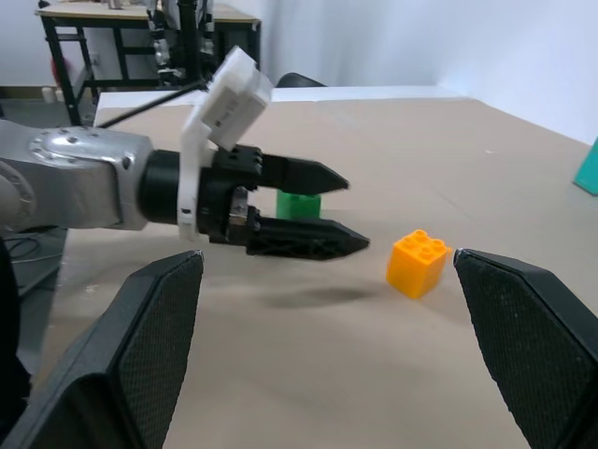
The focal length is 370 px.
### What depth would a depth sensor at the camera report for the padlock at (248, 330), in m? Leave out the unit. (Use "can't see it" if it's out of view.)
can't see it

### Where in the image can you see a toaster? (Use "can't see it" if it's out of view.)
can't see it

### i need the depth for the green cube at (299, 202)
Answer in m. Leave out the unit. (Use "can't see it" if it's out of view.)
0.308

